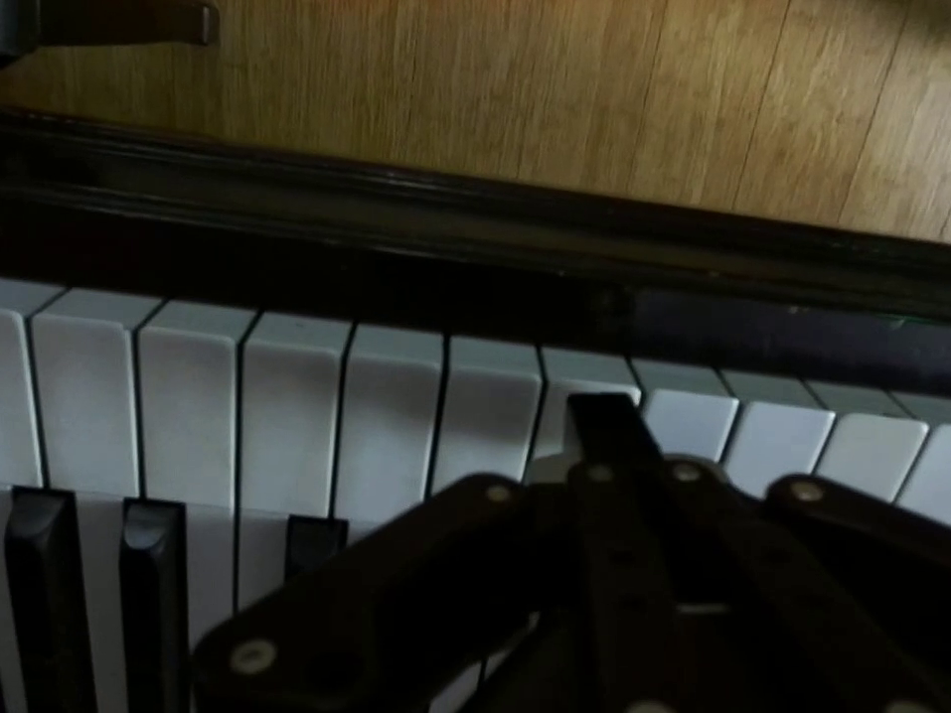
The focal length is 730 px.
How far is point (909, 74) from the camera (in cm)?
84.3
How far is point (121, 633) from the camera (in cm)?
18.8
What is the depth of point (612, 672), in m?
0.073
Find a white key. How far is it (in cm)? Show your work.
Pixel: (786, 420)
Opposite edges: (732, 434), (828, 432)
Size in pixels = √((828 - 732)² + (434 - 432)²) = 96 px
Real size ≈ 2.3 cm
Distance from the camera = focal length × real size / size in pixels = 730 × 2.3 / 96 = 17.5 cm
